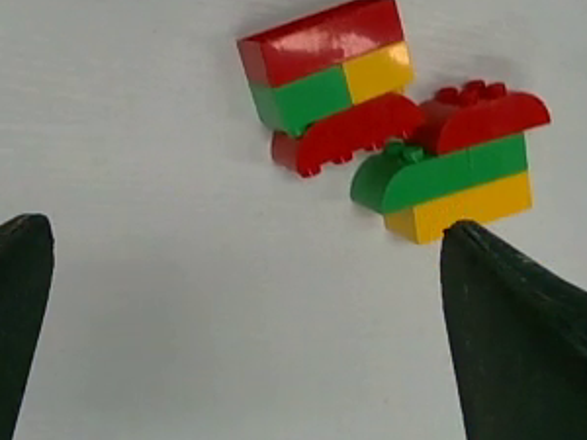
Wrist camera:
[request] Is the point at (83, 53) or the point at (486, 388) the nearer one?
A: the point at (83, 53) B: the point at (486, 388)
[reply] B
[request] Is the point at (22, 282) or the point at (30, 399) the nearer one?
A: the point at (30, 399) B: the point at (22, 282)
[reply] B
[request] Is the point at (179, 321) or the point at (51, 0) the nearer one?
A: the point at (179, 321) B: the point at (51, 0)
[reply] B
